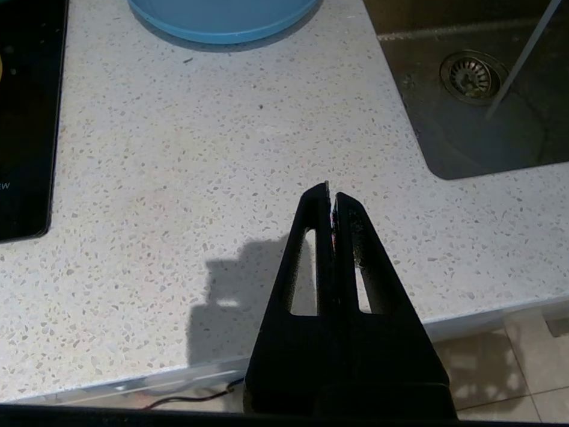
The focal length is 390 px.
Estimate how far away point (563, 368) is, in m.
1.004
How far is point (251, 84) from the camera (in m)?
0.327
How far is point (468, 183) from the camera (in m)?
0.297
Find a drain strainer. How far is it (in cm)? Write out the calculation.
Pixel: (474, 74)
Edges: (445, 59), (497, 91)
Span in the image = √((497 − 445)² + (91 − 59)²) = 61 px
Real span ≈ 9.6 cm
Distance = focal length × real span / span in the image = 390 × 9.6 / 61 = 61.4 cm
